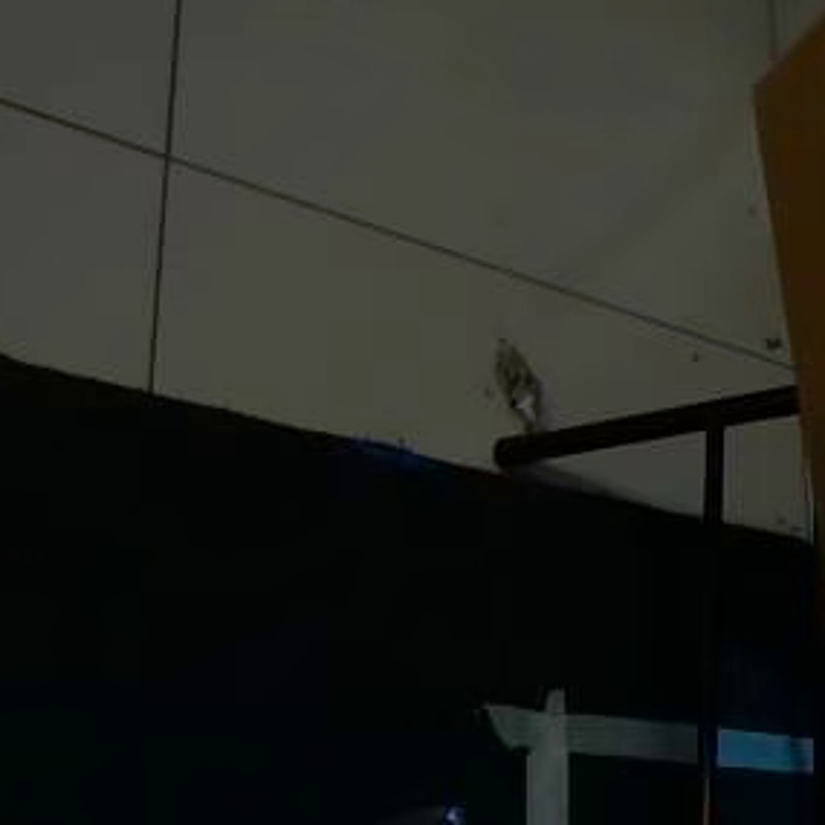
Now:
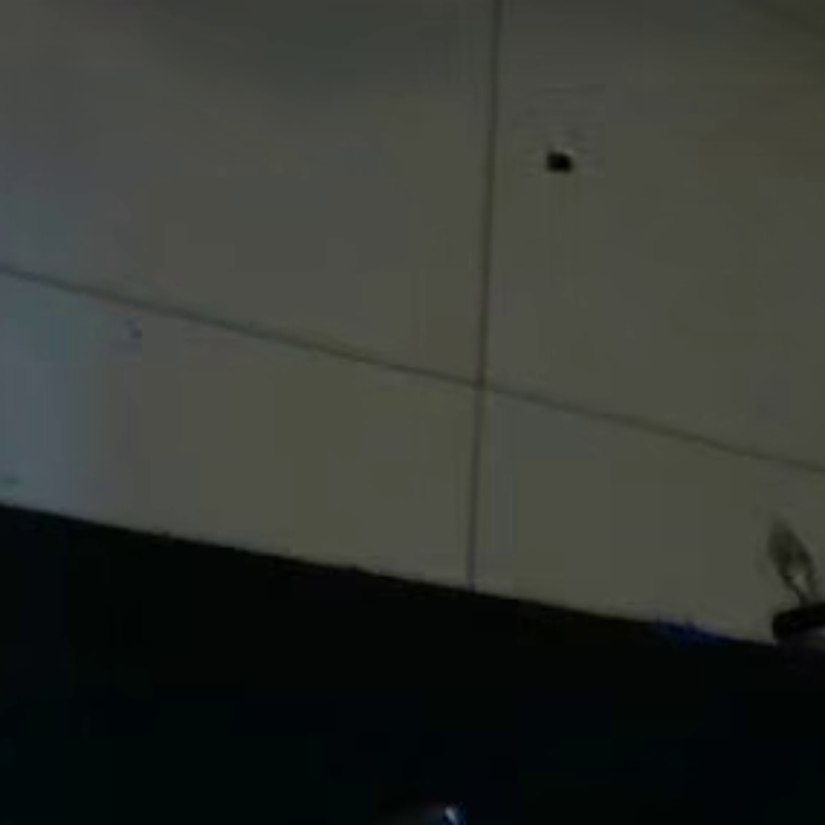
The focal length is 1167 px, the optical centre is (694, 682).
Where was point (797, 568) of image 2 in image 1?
[524, 393]
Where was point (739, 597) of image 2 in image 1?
[461, 422]
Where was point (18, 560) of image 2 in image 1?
out of view
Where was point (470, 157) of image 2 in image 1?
out of view
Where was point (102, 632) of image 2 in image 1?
out of view
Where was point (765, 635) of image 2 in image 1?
[486, 462]
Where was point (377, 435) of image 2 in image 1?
[38, 207]
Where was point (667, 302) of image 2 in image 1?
[395, 86]
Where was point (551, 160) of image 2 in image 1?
out of view
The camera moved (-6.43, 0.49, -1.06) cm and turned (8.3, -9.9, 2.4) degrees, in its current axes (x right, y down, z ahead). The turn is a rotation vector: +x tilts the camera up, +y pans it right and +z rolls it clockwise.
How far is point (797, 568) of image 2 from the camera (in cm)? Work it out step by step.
Same point in image 1: (524, 393)
Lens distortion: small
Corrected for the turn = (524, 393) rotated by (-8.3, 9.9, -2.4) degrees = (721, 573)
Shift in x = 721 - 797 = -76 px
Pixels from centre = 721 - 694 = 27 px
Depth = (focal length * move right - pixels from centre * move ahead) / shift = (1167 * (-6.43) - 27 * (-1.06)) / (-76) = (-7503.81 - (-28.62)) / (-76) = -7475.19 / (-76) = 98.4 cm
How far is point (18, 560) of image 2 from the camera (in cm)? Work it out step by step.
Same point in image 1: out of view, so can't triangulate
Depth ~ 72.9 cm
